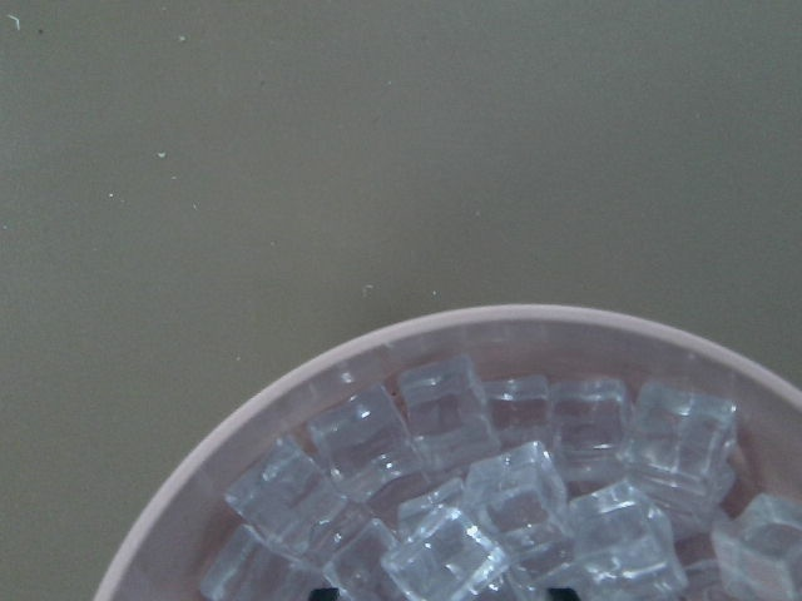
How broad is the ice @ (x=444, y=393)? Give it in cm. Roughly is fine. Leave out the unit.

2

